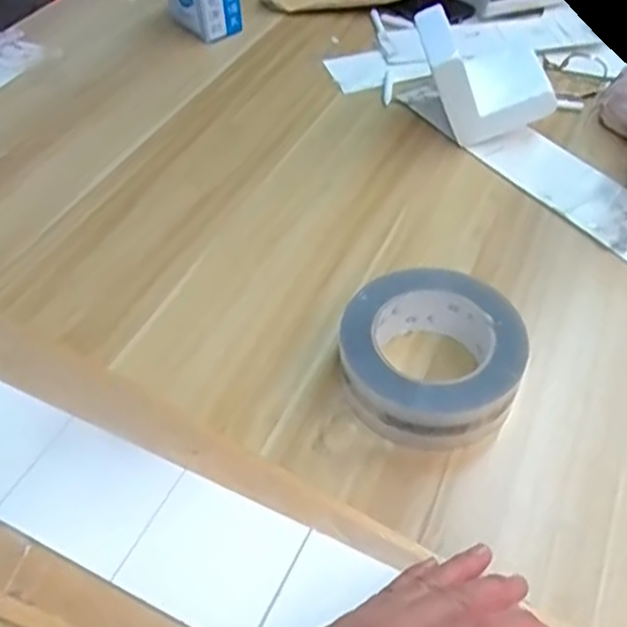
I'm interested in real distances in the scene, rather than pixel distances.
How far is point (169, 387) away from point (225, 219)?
0.179 metres

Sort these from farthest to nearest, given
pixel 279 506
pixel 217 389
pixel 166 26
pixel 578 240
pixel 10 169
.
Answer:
pixel 166 26, pixel 10 169, pixel 578 240, pixel 217 389, pixel 279 506

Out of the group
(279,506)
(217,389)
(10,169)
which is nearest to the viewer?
(279,506)

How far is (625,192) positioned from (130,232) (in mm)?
438

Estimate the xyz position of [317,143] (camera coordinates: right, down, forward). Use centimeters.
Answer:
(0.4, -17.0, 66.0)

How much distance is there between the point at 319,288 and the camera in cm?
53.6

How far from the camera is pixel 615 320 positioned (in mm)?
498

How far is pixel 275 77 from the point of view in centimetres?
74.4

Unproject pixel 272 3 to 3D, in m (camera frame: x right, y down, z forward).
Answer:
(-0.051, -0.382, 0.814)

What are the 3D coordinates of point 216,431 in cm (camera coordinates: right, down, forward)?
(-6.5, 7.9, 44.8)

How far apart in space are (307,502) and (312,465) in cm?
2.6

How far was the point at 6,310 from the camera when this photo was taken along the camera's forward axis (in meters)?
0.539

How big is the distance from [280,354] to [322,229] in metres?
0.135

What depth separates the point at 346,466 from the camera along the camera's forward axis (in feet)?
1.410

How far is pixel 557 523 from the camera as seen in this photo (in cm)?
40.0

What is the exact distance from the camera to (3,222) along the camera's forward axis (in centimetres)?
59.4

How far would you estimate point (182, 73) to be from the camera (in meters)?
0.742

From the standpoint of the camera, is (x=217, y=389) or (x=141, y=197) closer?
(x=217, y=389)

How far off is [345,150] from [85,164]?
25.1 cm

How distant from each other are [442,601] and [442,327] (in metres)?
0.207

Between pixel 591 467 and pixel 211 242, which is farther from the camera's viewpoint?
pixel 211 242

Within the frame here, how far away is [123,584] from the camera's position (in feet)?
1.258

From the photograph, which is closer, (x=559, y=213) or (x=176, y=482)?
(x=176, y=482)
